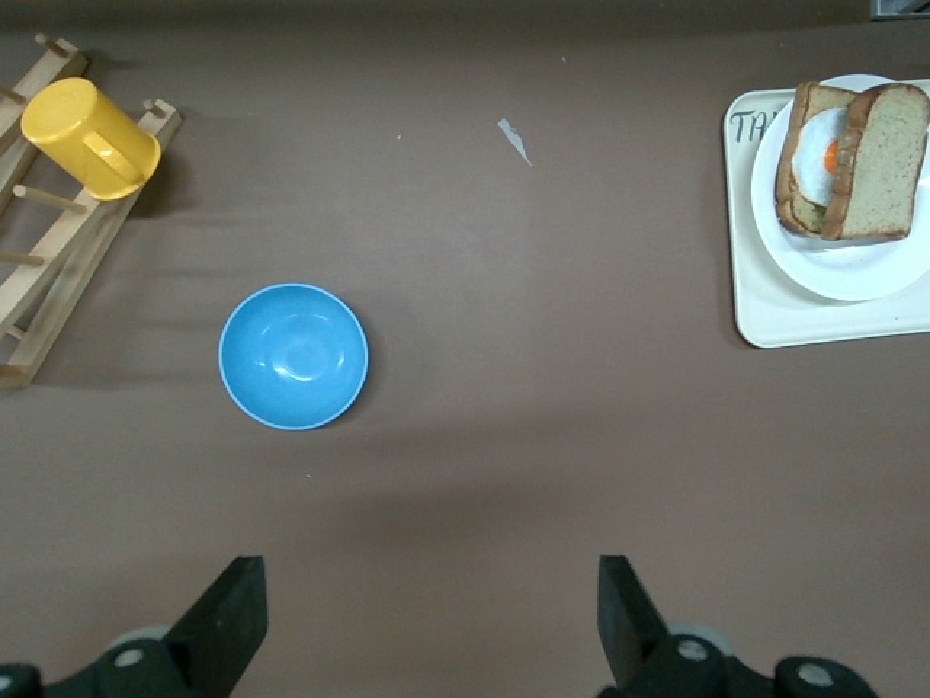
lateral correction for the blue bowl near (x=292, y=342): Left
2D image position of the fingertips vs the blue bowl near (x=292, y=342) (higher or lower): Lower
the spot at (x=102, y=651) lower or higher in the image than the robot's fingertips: Lower
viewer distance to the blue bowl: 55.0 centimeters
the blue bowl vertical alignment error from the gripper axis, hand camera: Up 4.1 centimeters
